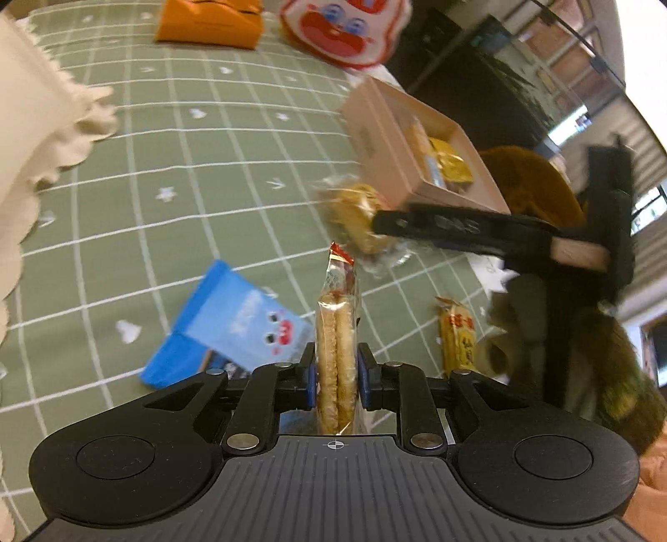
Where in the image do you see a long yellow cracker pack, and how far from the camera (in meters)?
[459,338], 0.277 meters

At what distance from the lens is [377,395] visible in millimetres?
100

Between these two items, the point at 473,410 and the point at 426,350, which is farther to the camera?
the point at 426,350

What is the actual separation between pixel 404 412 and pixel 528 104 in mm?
2305

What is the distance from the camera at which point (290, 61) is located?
398 mm

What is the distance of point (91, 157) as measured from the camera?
18.4 cm

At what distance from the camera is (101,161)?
0.188m

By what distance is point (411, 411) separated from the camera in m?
0.073

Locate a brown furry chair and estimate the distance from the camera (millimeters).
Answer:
(530, 179), 704 millimeters

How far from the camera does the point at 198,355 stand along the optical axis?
0.531 ft

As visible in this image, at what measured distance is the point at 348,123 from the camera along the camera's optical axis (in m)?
0.379

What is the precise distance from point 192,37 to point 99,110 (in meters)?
0.210

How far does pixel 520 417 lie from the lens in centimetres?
6.2

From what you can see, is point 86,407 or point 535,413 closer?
point 535,413

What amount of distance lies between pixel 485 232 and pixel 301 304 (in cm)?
13.8

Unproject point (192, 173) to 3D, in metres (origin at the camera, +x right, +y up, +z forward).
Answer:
(-0.117, 0.084, 0.231)

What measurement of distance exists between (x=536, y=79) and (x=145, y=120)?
2.456 m

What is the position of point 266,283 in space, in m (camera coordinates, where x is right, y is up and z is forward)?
(-0.049, -0.006, 0.224)

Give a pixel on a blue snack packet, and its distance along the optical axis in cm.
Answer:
(234, 321), 18.3 cm

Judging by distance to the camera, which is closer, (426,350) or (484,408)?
(484,408)
